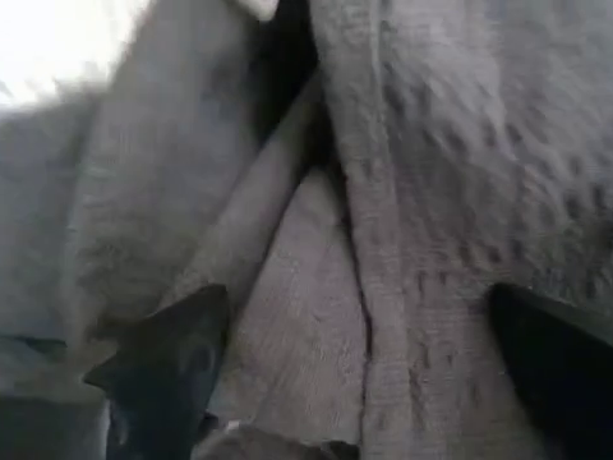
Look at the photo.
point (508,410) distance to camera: 9 cm
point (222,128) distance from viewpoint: 12 cm
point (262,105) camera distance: 13 cm
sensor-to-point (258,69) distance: 13 cm
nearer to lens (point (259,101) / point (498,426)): Point (498,426)
